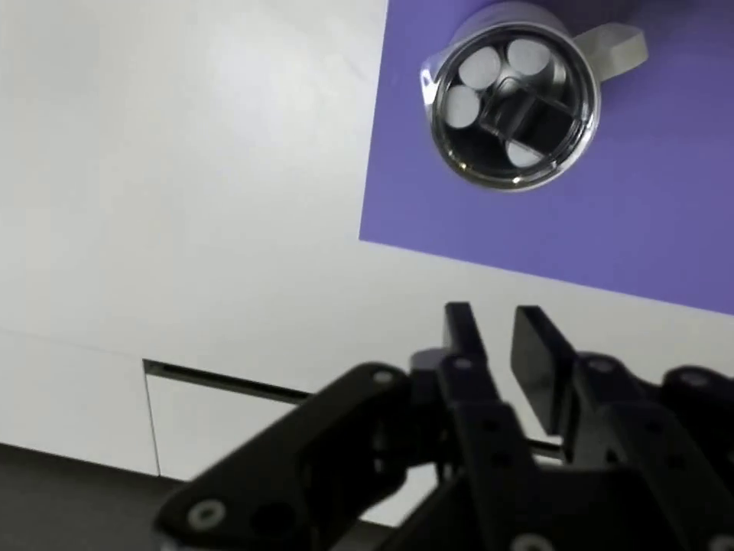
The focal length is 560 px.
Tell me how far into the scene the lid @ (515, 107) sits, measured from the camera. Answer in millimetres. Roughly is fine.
285
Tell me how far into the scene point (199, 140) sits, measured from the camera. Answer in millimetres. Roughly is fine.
433
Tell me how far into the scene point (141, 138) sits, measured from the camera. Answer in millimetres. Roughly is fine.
442
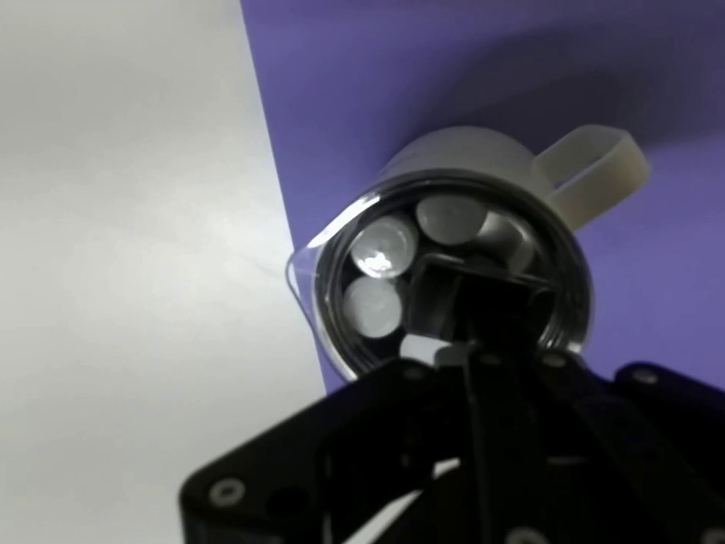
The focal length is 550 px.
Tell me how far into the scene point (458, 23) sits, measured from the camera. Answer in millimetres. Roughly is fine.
232
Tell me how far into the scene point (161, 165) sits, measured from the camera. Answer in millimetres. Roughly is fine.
263
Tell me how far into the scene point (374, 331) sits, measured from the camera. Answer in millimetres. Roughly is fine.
182
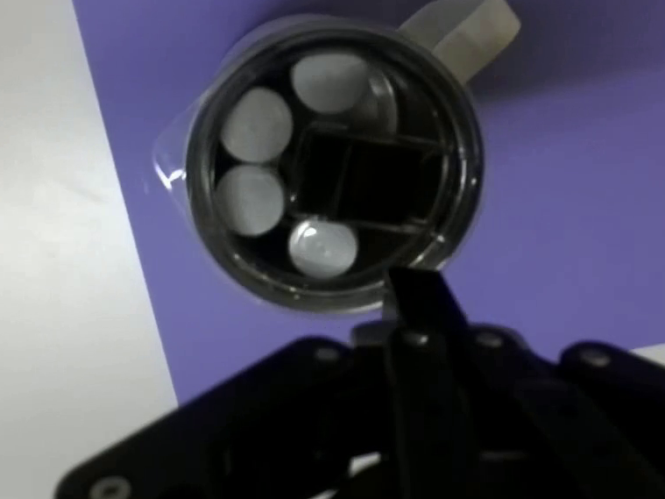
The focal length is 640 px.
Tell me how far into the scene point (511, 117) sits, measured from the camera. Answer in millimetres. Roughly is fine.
282
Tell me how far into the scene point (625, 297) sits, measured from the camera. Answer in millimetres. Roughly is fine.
324
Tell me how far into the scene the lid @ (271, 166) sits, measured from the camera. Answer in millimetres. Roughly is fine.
189
